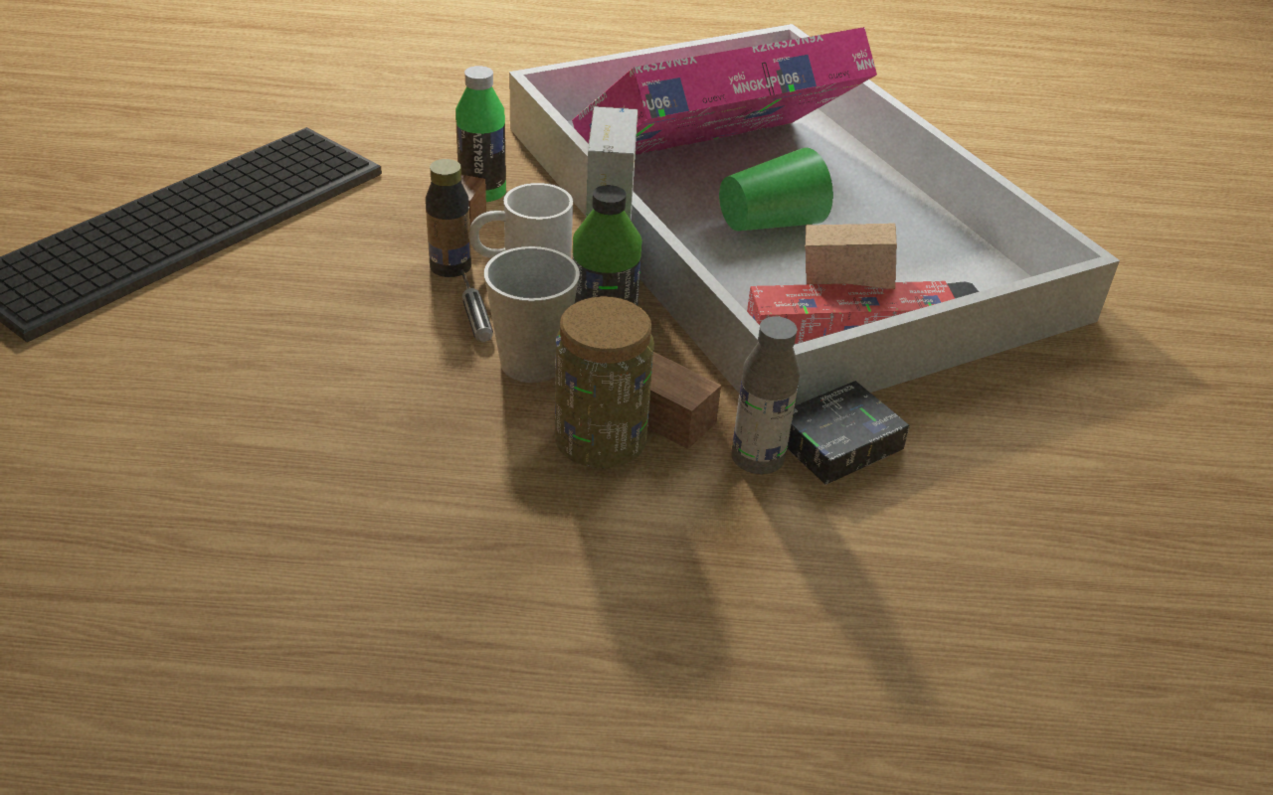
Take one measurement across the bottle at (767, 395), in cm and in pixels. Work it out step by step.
True size: about 4.6 cm
Endpoints: (740, 390), (795, 400)
Size in the image = sqrt((795 - 740)^2 + (400 - 390)^2) = 56 px
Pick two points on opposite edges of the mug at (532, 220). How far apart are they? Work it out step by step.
True size: about 9.7 cm
Endpoints: (474, 220), (571, 221)
Size in the image = sqrt((571 - 474)^2 + (221 - 220)^2) = 97 px
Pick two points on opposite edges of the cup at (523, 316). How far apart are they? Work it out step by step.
True size: about 12.2 cm
Endpoints: (513, 378), (536, 246)
Size in the image = sqrt((536 - 513)^2 + (378 - 246)^2) = 134 px
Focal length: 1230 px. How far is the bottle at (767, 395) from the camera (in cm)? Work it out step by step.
Distance = focal length * true size / size in the image = 1230 * 4.6 / 56 = 101.0 cm
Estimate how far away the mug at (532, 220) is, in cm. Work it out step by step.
Distance = focal length * true size / size in the image = 1230 * 9.7 / 97 = 123.0 cm
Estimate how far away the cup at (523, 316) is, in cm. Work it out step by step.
Distance = focal length * true size / size in the image = 1230 * 12.2 / 134 = 112.0 cm
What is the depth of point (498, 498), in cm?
101.8
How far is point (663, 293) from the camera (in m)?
1.23
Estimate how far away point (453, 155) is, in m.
1.45
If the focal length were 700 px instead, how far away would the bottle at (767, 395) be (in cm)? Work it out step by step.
Distance = focal length * true size / size in the image = 700 * 4.6 / 56 = 57.5 cm
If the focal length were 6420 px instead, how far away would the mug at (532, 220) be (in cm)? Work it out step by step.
Distance = focal length * true size / size in the image = 6420 * 9.7 / 97 = 642.0 cm
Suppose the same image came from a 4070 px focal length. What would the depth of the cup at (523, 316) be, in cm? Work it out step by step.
Distance = focal length * true size / size in the image = 4070 * 12.2 / 134 = 370.6 cm
